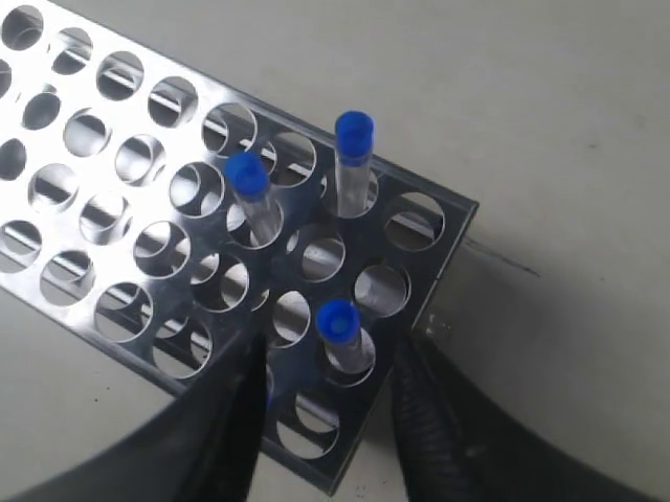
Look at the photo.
How far would the fingers have to move in a straight line to touch the blue-capped tube at pixel <354, 126> in cm? Reply in plain English. -> The gap is 7.1 centimetres.
